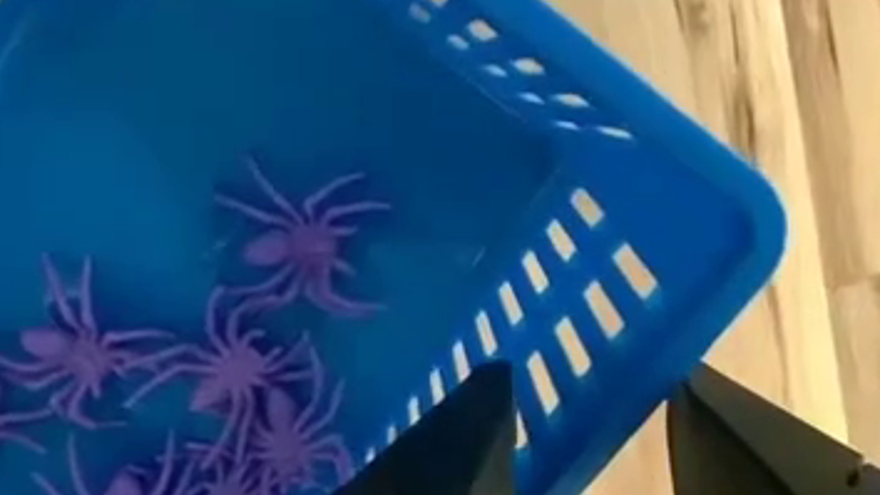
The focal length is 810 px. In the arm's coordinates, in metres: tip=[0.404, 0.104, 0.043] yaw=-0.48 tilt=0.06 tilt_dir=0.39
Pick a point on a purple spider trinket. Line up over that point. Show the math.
Purple spider trinket: at (78, 354)
Spot straight below the gripper: (604, 395)
Error right in the picture ≈ -0.094 m
Error up in the picture ≈ -0.014 m (measured parallel to the ground, though from here the point appears above the landing spot)
Picture right, in the arm's axes = (cos(yaw), sin(yaw)) = (cos(-0.48), sin(-0.48)) = (0.887, -0.462)
Picture up, in the arm's axes = (-sin(yaw), cos(yaw)) = (0.462, 0.887)
Move = error right × picture right + error up × picture up = -0.094 × (0.887, -0.462) + (-0.014) × (0.462, 0.887) = (-0.090, 0.031) m
New position = tip + move = (0.404, 0.104) + (-0.090, 0.031) = (0.314, 0.135) m
Length of the move = √((-0.090)² + 0.031²) = 0.095 m
Lined up already (within 0.02 m)? 0.095 ≥ 0.02, so no
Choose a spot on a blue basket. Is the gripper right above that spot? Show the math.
Blue basket: at (60, 6)
Spot straight below the gripper: (604, 395)
Error right in the picture ≈ -0.087 m
Error up in the picture ≈ 0.050 m
Picture right, in the arm's axes = (cos(yaw), sin(yaw)) = (cos(-0.48), sin(-0.48)) = (0.887, -0.462)
Picture up, in the arm's axes = (-sin(yaw), cos(yaw)) = (0.462, 0.887)
Move = error right × picture right + error up × picture up = -0.087 × (0.887, -0.462) + 0.050 × (0.462, 0.887) = (-0.054, 0.085) m
New position = tip + move = (0.404, 0.104) + (-0.054, 0.085) = (0.350, 0.189) m
Length of the move = √((-0.054)² + 0.085²) = 0.101 m
Lined up (within 0.02 m)? 0.101 ≥ 0.02, so no
